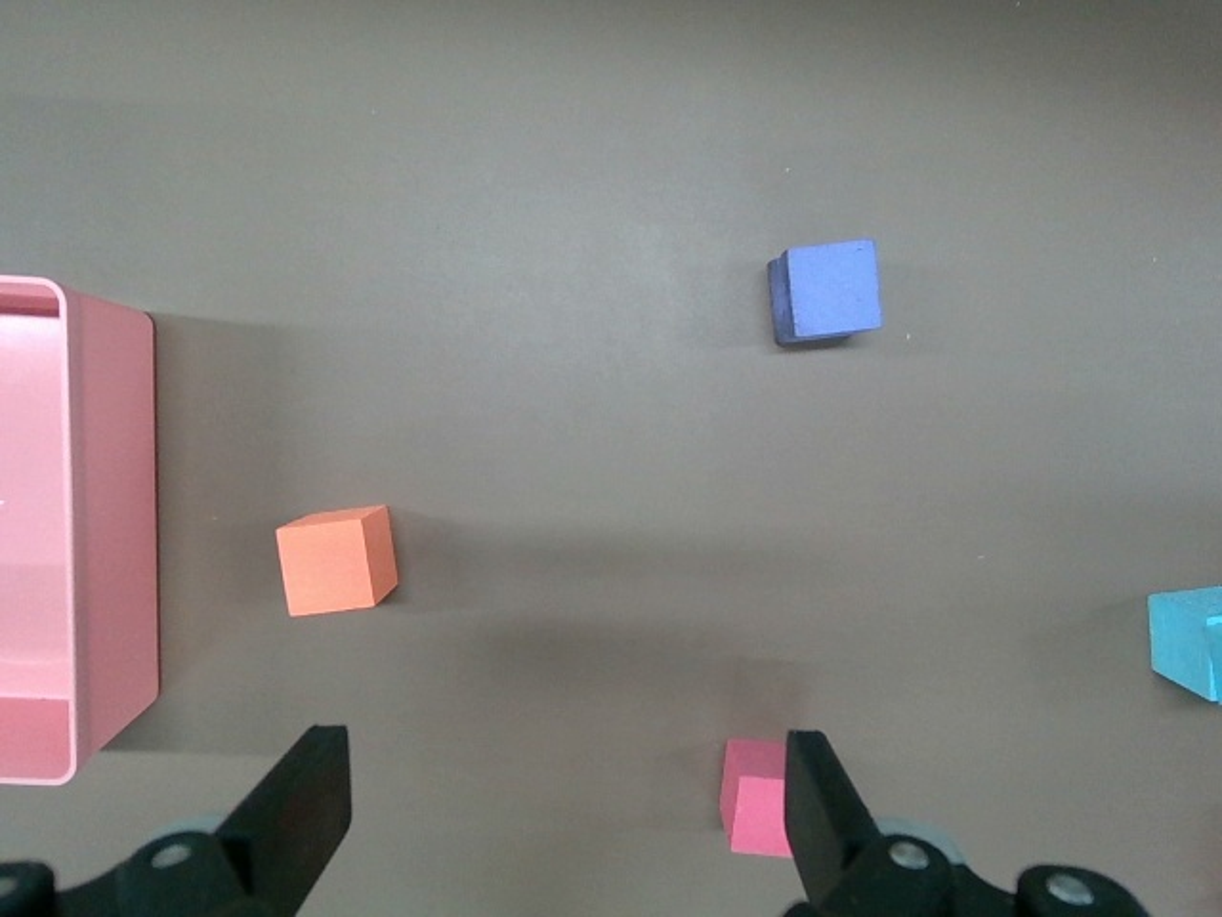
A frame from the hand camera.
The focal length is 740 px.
Left or right: which way does the red cube at (758, 799) travel to reach the orange cube at (340, 562) in this shot? left
is the purple cube at (827, 293) more than 46 mm across yes
So if the purple cube at (827, 293) were to go to where the red cube at (758, 799) is, what's that move in the camera's left/right, up/down and forward/back? 37 mm to the left, 349 mm down, 38 mm forward
With an aperture of 100 mm, is the gripper wide enough for the orange cube at (340, 562)? yes
If someone slid the purple cube at (827, 293) over to the orange cube at (340, 562), would it travel up or down in the frame? down
